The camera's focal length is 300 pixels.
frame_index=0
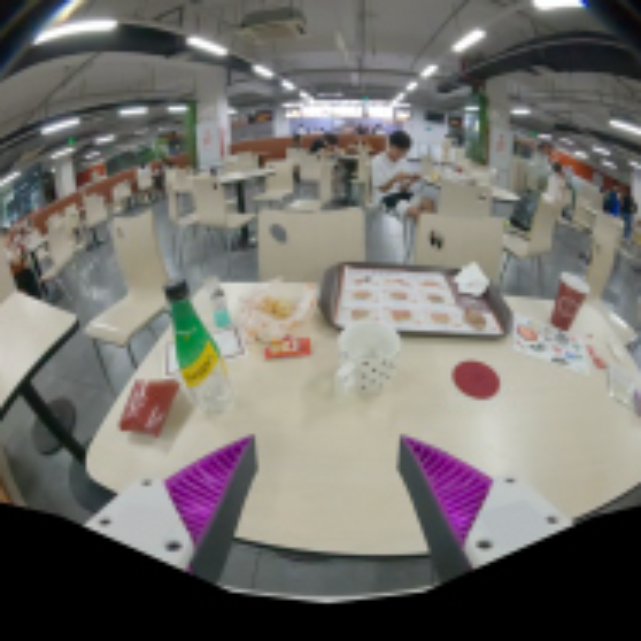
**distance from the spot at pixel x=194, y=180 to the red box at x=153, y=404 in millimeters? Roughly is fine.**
approx. 2347 mm

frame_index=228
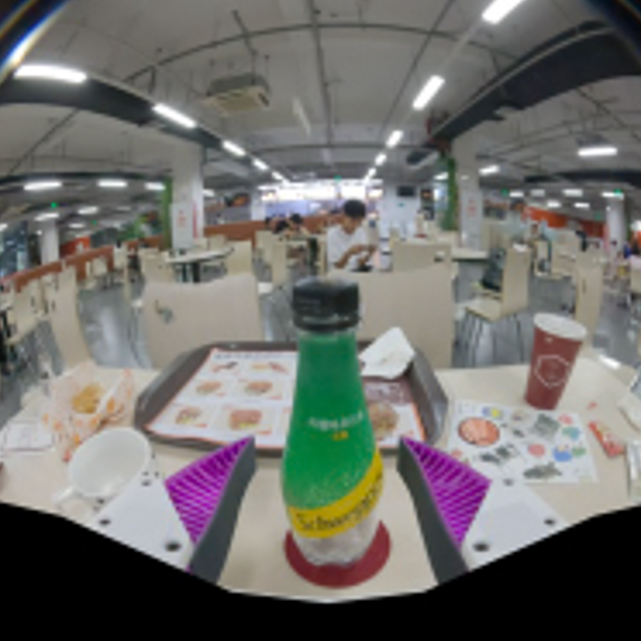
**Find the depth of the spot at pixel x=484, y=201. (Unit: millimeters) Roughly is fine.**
approx. 6086 mm

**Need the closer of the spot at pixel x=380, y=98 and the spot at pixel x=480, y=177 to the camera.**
the spot at pixel x=380, y=98

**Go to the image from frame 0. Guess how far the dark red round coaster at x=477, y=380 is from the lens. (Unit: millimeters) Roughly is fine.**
approx. 457 mm

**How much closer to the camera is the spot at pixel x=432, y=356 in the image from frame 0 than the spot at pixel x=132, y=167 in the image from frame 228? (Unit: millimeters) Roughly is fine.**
5282 mm

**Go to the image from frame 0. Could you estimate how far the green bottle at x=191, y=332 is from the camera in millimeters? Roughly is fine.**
approx. 344 mm

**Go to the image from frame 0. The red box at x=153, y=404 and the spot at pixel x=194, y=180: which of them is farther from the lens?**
the spot at pixel x=194, y=180

